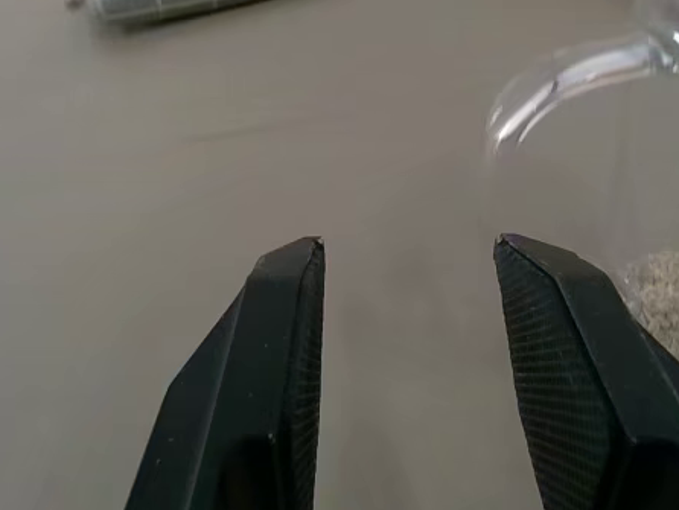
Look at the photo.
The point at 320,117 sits 11.7 in from the camera.
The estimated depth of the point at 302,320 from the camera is 2.8 in.
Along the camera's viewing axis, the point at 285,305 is 2.9 in out.
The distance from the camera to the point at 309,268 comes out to 3.2 in.
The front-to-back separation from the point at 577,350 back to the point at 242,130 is 9.3 in.
